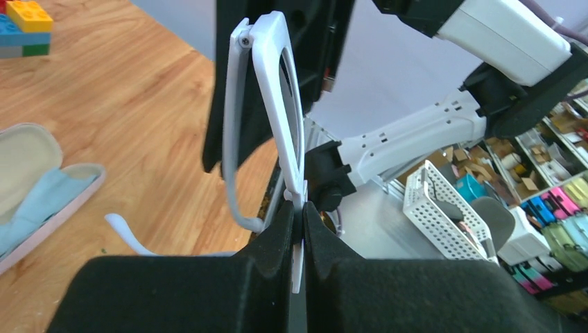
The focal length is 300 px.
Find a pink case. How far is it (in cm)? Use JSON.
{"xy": [556, 197], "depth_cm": 328.2}
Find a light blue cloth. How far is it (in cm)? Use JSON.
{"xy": [57, 189], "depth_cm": 31.7}
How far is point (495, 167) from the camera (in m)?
3.997
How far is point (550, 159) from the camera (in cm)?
372.1
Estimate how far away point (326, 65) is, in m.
0.181
